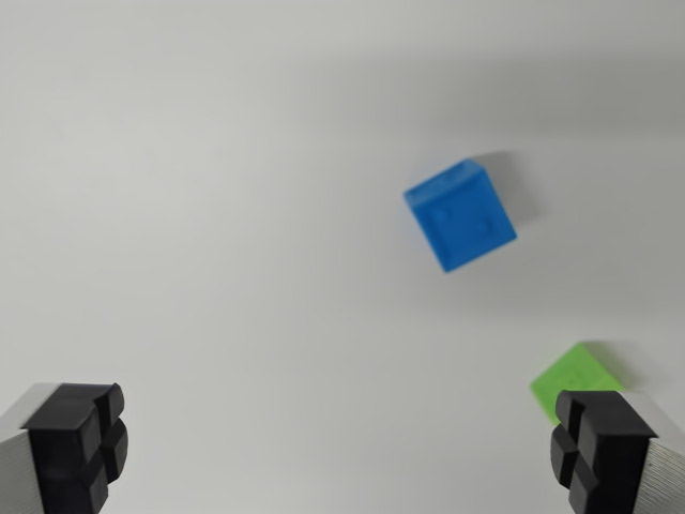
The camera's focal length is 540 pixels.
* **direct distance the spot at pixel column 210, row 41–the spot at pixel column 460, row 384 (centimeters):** 32.7
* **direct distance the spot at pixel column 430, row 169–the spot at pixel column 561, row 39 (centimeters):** 12.4
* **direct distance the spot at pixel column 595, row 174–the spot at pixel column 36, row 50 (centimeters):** 41.0
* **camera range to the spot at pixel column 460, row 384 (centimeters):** 45.2
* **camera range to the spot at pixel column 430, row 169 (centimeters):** 40.3
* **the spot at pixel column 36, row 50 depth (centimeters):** 38.2
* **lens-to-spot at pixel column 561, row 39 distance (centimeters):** 37.7
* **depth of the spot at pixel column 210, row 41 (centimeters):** 37.9
